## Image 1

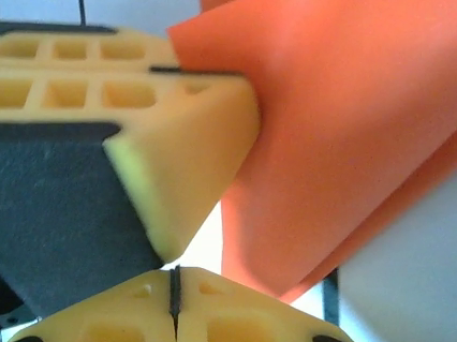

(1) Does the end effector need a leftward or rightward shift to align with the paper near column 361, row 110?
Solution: right
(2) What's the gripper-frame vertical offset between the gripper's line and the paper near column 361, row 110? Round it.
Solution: 4 cm up
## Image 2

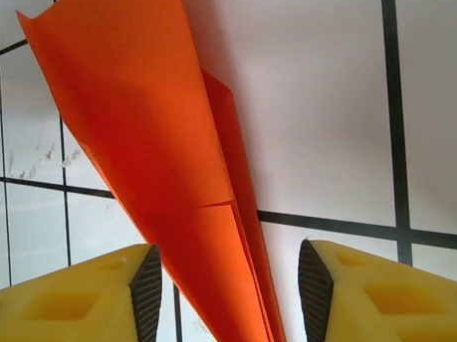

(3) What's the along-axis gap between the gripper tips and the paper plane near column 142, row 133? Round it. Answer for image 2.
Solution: 7 cm
